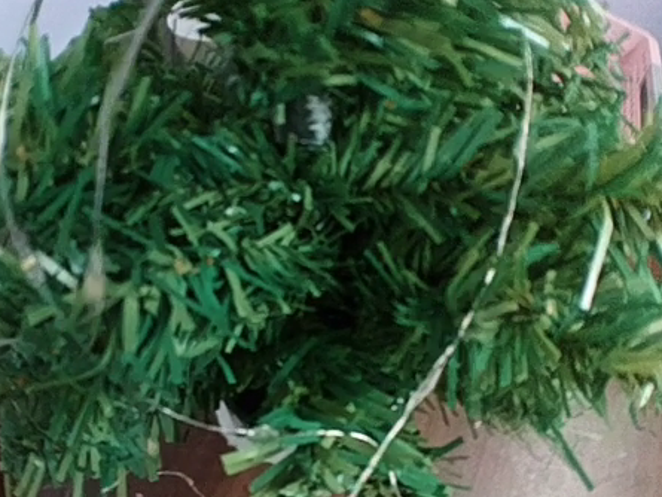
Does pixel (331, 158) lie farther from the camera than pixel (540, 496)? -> No.
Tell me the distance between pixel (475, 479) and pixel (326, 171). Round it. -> 22 cm.
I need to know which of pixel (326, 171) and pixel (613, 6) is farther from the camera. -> Pixel (613, 6).
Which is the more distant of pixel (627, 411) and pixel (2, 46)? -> Pixel (2, 46).
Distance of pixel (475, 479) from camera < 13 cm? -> No.
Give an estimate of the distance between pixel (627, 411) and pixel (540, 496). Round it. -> 9 cm.
